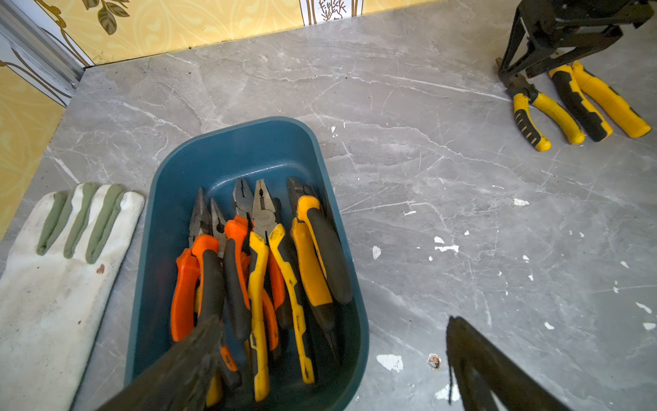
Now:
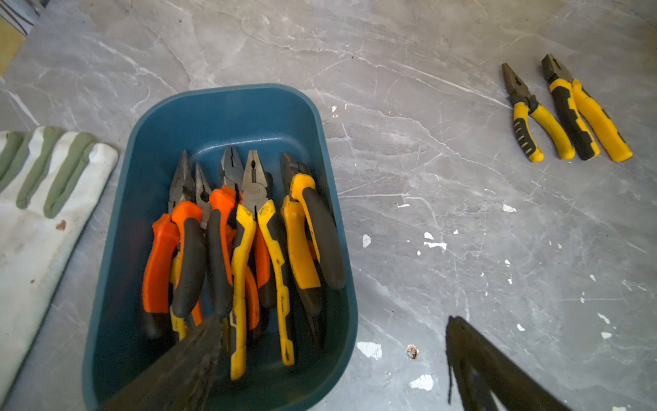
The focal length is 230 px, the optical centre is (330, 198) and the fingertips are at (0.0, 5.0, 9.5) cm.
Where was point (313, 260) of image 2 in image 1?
[323, 277]
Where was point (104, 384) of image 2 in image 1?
out of view
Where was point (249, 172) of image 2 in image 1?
[258, 200]
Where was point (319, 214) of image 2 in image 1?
[323, 232]
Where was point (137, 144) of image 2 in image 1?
[158, 188]
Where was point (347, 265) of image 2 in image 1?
[353, 278]
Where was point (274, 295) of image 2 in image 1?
[290, 315]
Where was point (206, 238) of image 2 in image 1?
[223, 267]
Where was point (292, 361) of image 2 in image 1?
[312, 378]
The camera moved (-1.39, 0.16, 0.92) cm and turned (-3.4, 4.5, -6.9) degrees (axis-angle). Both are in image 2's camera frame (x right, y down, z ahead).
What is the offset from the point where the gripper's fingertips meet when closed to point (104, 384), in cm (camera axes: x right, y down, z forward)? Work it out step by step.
Match in image 1: out of view, so can't triangulate
Estimated depth ~ 13.2 cm
Right of the camera ~ -13.0 cm
Down from the camera ~ 10.0 cm
Offset = (right, down, depth) - fingertips = (-13.0, 10.0, 13.2) - (0.0, 5.0, 9.5) = (-13.0, 5.0, 3.7) cm
Is that point where the fingertips would close? no
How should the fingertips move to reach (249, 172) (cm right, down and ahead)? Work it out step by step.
Match in image 1: (258, 200)
Lens distortion: small, but non-square pixels can throw off triangulation
Estimated depth ~ 21.7 cm
Right of the camera ~ -7.7 cm
Down from the camera ~ -2.3 cm
Offset = (right, down, depth) - fingertips = (-7.7, -2.3, 21.7) - (0.0, 5.0, 9.5) = (-7.7, -7.3, 12.2) cm
Is that point where the fingertips would close? no
